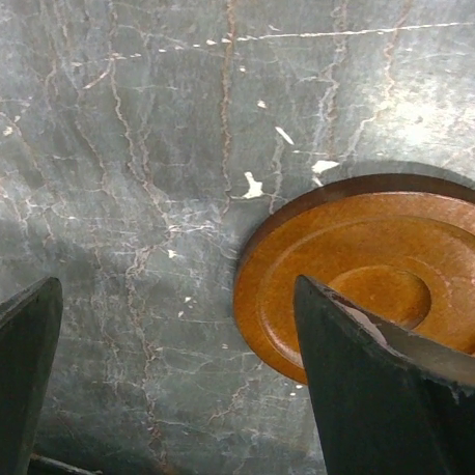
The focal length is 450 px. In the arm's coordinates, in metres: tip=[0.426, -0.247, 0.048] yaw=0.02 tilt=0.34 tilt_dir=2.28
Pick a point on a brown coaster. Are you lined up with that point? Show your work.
Brown coaster: at (411, 244)
Where the gripper would land: (194, 226)
Error right in the picture ≈ 0.076 m
Error up in the picture ≈ 0.007 m (measured parallel to the ground, though from here the point appears below the landing spot)
Picture right, in the arm's axes = (cos(yaw), sin(yaw)) = (cos(0.02), sin(0.02)) = (1.000, 0.020)
Picture up, in the arm's axes = (-sin(yaw), cos(yaw)) = (-0.020, 1.000)
Move = error right · picture right + error up · picture up = 0.076 · (1.000, 0.020) + 0.007 · (-0.020, 1.000) = (0.076, 0.009) m
Target = tip + move = (0.426, -0.247) + (0.076, 0.009) = (0.502, -0.238) m
Distance to move = √(0.076² + 0.009²) = 0.077 m
Lined up (within 0.02 m)? 0.077 ≥ 0.02, so no
